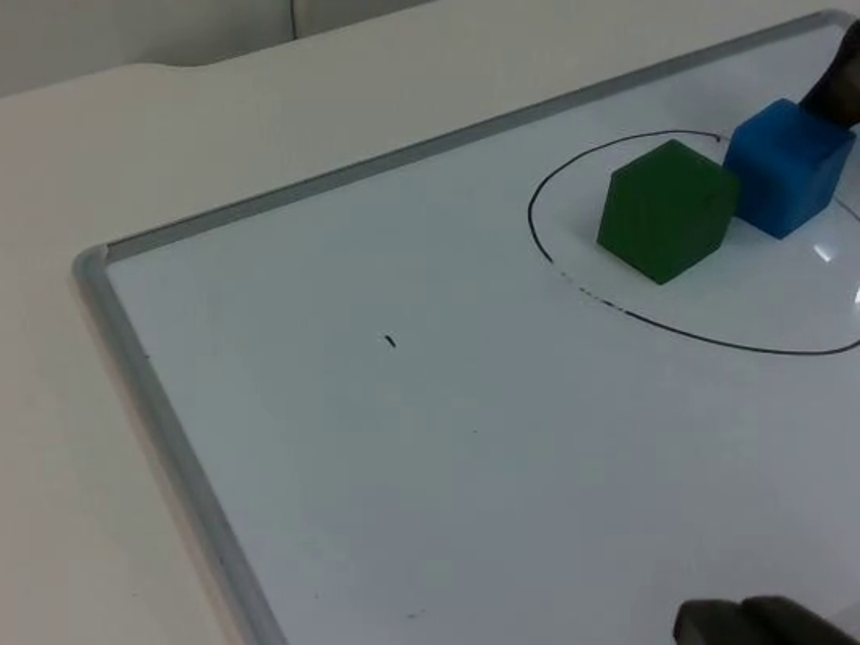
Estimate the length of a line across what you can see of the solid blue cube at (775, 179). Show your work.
Real span ≈ 6.7 cm
Edge pixels: (754, 224), (808, 114)
Span in pixels = √((808 - 754)² + (224 - 114)²) = 123 px
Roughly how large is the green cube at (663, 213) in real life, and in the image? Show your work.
Real span ≈ 6.8 cm
Edge pixels: (632, 265), (700, 155)
Span in pixels = √((700 - 632)² + (265 - 155)²) = 129 px
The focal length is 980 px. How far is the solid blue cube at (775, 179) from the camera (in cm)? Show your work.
Distance from the camera = focal length × real span / span in pixels = 980 × 6.7 / 123 = 53.4 cm
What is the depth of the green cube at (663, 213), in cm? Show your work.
Distance from the camera = focal length × real span / span in pixels = 980 × 6.8 / 129 = 51.7 cm
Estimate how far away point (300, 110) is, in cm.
67.5
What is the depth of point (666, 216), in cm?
52.3
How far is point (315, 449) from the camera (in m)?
0.48
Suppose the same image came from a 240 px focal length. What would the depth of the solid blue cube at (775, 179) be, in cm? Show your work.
Distance from the camera = focal length × real span / span in pixels = 240 × 6.7 / 123 = 13.1 cm
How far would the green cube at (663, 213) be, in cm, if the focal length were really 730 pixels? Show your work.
Distance from the camera = focal length × real span / span in pixels = 730 × 6.8 / 129 = 38.5 cm
